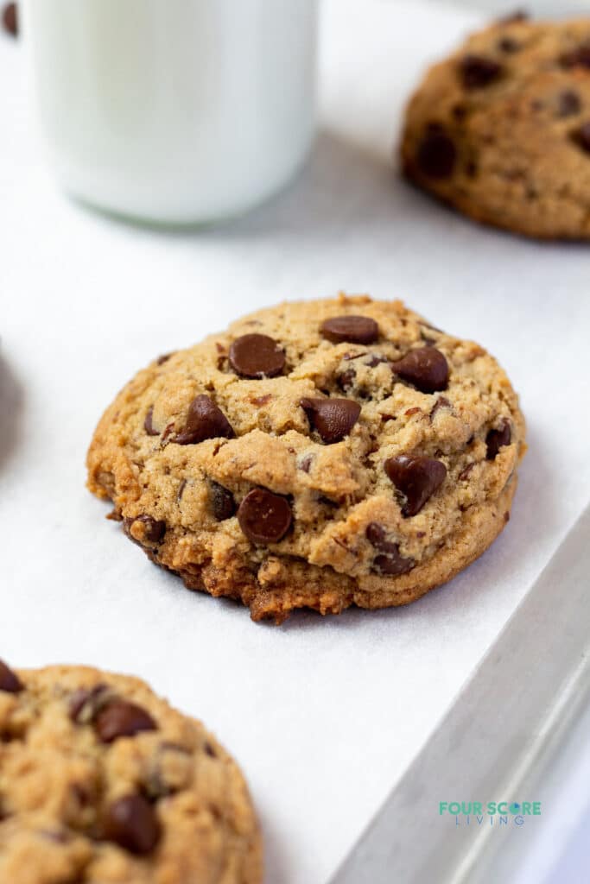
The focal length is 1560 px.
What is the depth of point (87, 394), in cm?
33.2
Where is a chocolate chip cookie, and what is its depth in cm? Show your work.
Pixel: (314, 457)
Edges: (91, 476), (523, 440)
Span in pixels = √((523 - 91)² + (476 - 440)²) = 433 px
Actual span ≈ 8.1 cm
Distance from the camera = focal length · actual span / span in pixels = 1560 · 8.1 / 433 = 29.2 cm
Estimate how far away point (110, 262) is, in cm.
36.8
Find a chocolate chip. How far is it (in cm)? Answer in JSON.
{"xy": [122, 721], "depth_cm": 24.8}
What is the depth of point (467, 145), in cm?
38.3
